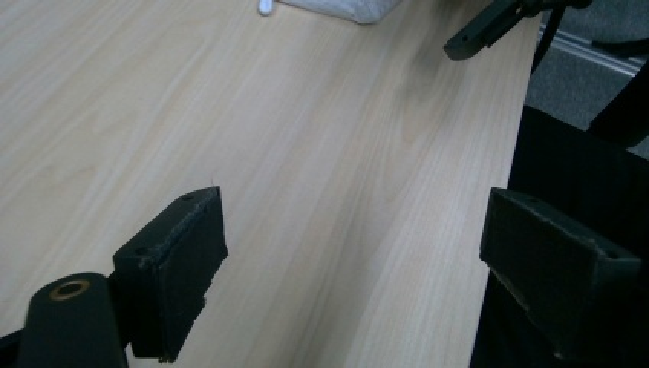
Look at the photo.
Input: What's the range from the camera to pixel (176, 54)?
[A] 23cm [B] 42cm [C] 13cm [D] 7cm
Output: [A] 23cm
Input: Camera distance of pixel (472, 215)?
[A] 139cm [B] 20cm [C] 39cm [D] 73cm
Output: [B] 20cm
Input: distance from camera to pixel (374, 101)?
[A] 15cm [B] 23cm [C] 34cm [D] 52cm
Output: [B] 23cm
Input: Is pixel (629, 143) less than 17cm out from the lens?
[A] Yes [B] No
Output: [B] No
